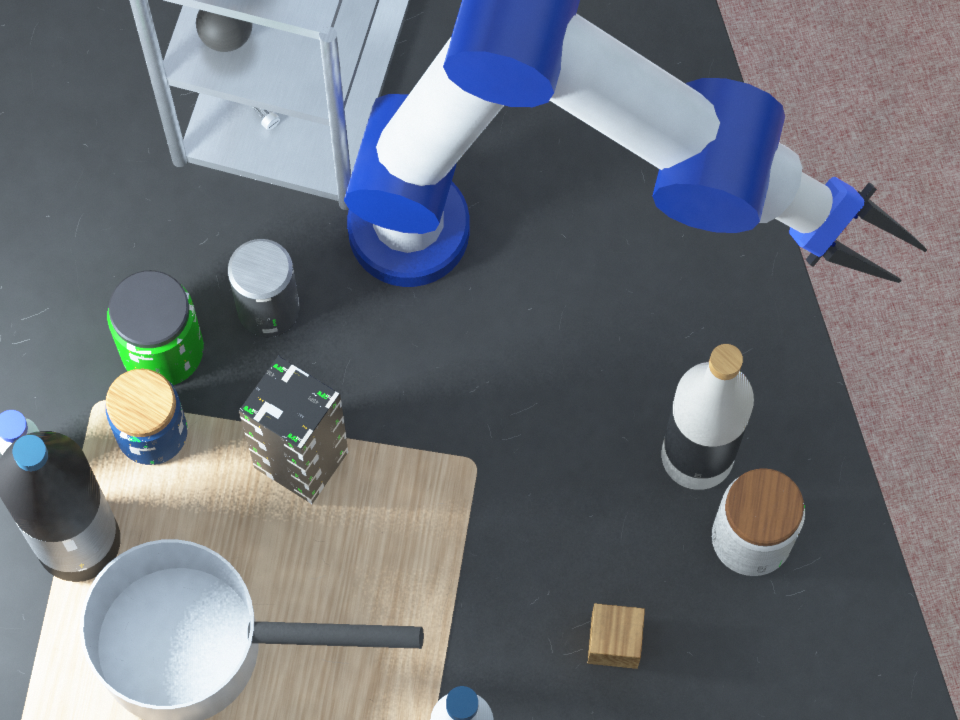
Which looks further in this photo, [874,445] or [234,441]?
[874,445]

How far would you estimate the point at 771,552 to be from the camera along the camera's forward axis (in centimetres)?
249.4

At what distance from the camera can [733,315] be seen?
2680 mm

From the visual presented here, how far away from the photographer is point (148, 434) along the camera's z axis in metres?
2.527

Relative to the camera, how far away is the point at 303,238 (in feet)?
8.876

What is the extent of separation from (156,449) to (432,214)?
374 mm

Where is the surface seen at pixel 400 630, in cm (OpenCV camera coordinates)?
(-7.7, 26.2, 243.8)

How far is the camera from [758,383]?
8.710 feet

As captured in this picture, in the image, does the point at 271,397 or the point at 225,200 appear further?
the point at 225,200

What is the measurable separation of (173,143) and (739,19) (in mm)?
1340

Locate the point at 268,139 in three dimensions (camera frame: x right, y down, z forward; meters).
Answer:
(-0.229, -0.238, 2.726)

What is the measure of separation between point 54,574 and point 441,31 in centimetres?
73.5

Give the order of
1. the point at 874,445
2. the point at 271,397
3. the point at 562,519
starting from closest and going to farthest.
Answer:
the point at 271,397
the point at 562,519
the point at 874,445

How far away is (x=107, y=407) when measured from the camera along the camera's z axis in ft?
8.295

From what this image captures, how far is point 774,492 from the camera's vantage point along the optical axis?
8.161 feet

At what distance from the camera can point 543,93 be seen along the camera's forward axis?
7.144ft

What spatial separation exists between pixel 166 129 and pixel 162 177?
3.85 inches
